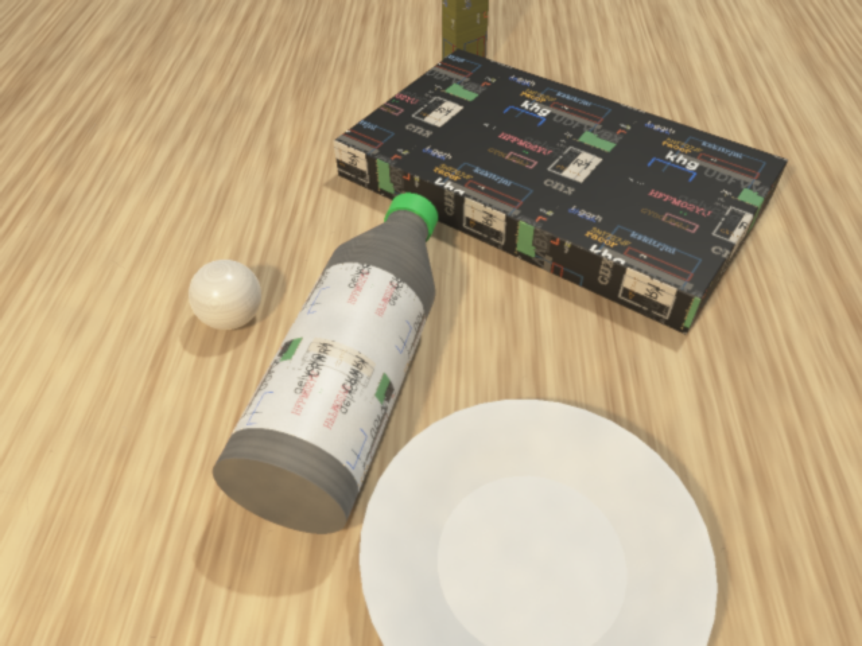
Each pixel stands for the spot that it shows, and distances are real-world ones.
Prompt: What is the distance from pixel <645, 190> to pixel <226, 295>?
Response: 26 cm.

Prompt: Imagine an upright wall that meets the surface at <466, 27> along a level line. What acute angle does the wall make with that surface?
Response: 0 degrees.

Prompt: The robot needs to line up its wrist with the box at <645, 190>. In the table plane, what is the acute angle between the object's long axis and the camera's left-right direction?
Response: 36 degrees.

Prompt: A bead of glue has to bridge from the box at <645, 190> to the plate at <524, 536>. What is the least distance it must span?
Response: 9 cm.

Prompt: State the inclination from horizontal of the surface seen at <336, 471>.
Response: 54 degrees.

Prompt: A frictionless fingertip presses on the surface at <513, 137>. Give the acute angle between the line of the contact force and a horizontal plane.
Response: 90 degrees.

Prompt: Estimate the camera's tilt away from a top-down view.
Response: 41 degrees.

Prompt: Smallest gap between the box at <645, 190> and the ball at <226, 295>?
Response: 12 cm.

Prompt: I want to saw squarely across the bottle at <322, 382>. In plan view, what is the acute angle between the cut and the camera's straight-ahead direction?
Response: 73 degrees.

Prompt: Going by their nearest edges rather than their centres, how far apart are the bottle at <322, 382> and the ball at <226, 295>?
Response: 4 cm.

